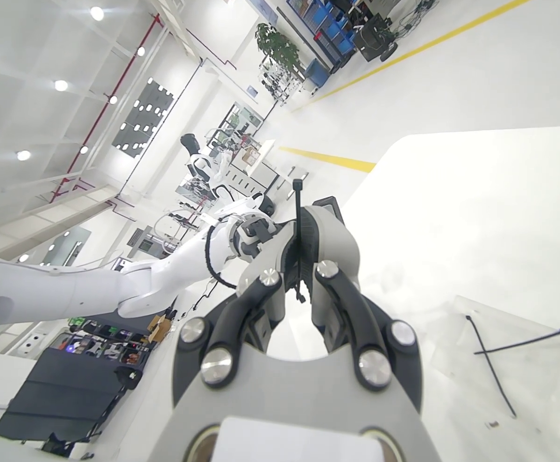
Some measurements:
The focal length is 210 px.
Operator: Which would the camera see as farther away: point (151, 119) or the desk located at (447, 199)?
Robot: Point (151, 119).
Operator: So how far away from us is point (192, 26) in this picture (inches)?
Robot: 199.0 inches.
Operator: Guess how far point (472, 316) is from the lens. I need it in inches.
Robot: 10.0 inches.
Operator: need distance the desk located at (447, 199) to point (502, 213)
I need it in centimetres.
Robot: 8.6 centimetres.
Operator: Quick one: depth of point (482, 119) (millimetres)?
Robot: 1096 millimetres.
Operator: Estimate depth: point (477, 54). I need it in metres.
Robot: 1.349 metres.
